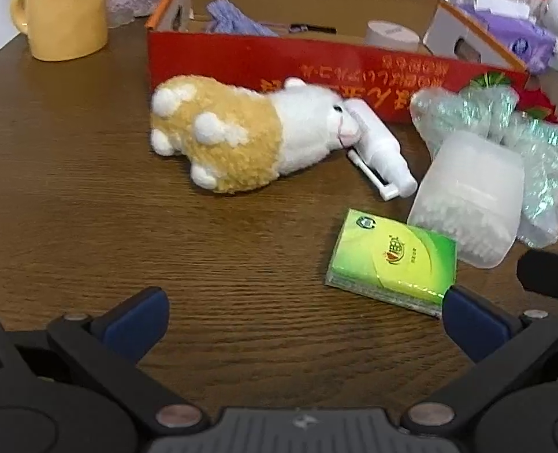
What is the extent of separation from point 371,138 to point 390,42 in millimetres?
150

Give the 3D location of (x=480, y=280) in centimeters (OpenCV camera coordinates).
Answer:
(12.0, 3.5, 23.7)

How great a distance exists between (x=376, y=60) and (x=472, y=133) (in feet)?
0.306

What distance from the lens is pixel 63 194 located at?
25.4 cm

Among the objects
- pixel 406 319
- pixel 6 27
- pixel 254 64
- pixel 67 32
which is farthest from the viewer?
pixel 6 27

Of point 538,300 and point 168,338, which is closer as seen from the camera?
point 168,338

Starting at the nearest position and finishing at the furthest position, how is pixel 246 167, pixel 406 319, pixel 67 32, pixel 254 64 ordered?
1. pixel 406 319
2. pixel 246 167
3. pixel 254 64
4. pixel 67 32

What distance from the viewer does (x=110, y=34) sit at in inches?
17.78

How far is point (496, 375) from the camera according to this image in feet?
0.227

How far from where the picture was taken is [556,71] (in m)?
0.578

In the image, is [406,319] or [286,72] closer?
[406,319]

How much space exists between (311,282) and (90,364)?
0.527ft

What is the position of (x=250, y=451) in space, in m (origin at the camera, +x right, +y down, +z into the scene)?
(-0.004, 0.032, 0.055)

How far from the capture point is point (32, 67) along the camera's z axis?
14.81 inches

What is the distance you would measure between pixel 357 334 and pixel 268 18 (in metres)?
0.424

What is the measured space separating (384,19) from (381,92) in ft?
0.768

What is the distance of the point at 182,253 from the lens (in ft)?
0.764

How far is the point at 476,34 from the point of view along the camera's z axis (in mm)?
405

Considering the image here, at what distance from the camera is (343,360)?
7.69 inches

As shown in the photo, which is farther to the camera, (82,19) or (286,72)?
(82,19)

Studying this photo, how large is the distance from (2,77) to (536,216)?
1.630 ft

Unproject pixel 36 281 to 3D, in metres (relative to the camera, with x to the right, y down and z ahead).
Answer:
(-0.130, 0.032, 0.204)

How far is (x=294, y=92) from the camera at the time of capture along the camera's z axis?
0.274 metres
